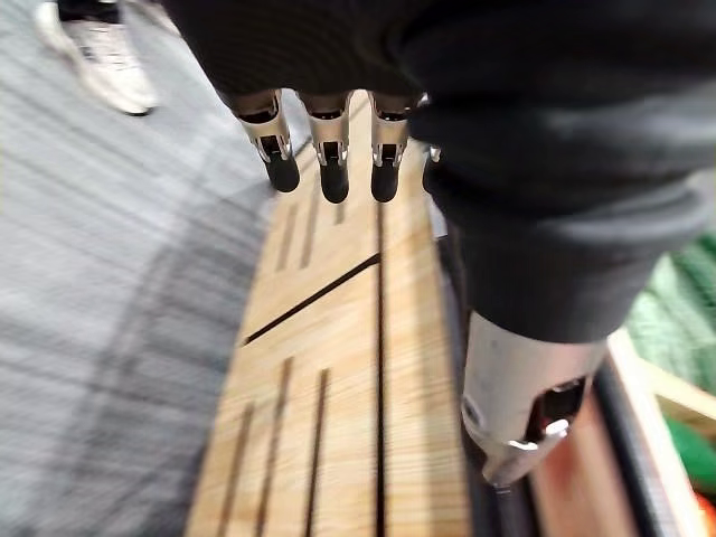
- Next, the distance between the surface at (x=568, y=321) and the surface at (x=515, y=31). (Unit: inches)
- Roughly 2 in
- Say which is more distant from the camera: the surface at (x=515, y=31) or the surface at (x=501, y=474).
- The surface at (x=501, y=474)
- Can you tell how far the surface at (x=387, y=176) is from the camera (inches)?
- Roughly 7 in
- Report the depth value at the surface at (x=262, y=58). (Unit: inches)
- Roughly 3 in
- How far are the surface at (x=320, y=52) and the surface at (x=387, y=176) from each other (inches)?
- Roughly 4 in
